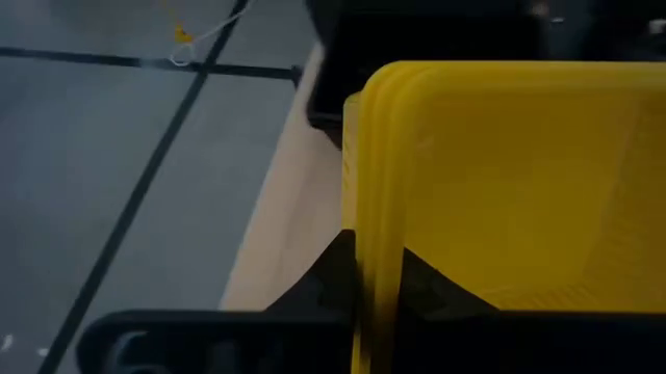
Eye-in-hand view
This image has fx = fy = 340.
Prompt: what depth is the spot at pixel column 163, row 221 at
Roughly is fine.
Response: I'd estimate 1.44 metres.

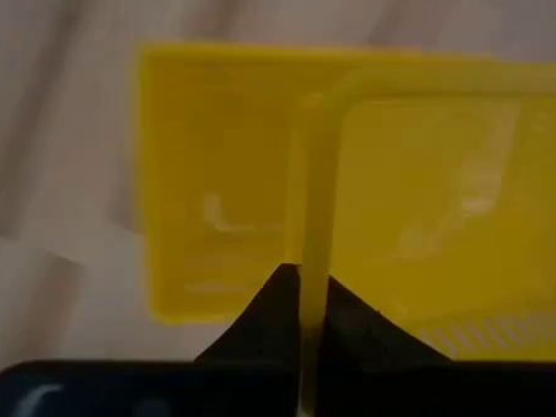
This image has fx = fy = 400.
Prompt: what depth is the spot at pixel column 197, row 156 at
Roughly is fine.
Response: I'd estimate 0.21 metres.

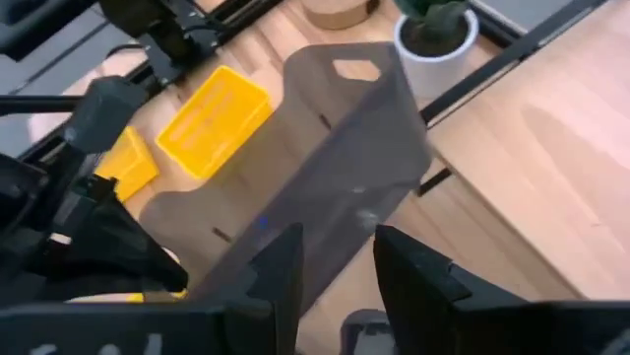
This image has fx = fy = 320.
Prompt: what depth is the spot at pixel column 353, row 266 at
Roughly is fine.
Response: I'd estimate 0.38 metres.

